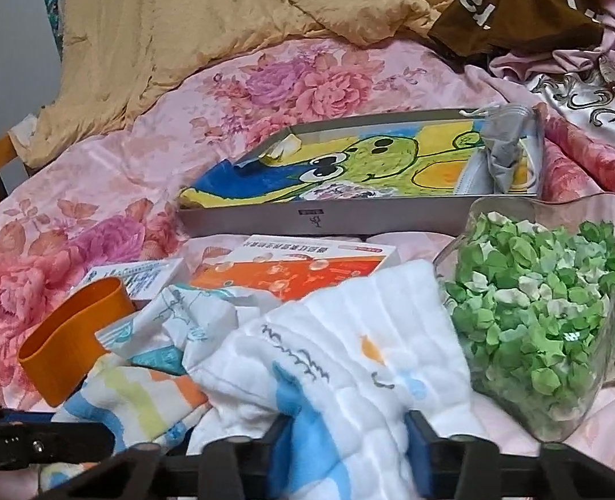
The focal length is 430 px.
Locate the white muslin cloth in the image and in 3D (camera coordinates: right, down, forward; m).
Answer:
(344, 368), at (0.012, 0.037, 0.130)

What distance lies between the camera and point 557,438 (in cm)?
15.7

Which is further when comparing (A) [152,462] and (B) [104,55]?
(B) [104,55]

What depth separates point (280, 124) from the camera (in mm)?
697

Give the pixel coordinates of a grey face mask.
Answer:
(507, 150)

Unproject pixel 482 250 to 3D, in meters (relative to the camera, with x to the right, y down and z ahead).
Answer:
(0.097, -0.002, 0.223)

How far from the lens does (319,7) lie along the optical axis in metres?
0.785

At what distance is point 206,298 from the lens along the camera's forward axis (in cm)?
19.9

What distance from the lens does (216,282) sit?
28.3cm

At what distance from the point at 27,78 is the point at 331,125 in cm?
131.6

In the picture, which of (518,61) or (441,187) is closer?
(441,187)

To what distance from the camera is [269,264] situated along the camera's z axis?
287 mm

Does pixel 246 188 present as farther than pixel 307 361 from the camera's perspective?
Yes

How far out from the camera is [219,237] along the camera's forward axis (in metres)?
0.413

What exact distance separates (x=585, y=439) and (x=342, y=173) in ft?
1.274

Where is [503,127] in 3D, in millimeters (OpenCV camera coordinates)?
(163, -111, 326)

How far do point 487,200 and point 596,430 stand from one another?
152 millimetres

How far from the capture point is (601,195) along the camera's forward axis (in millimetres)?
210

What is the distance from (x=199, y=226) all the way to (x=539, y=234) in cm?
32.6
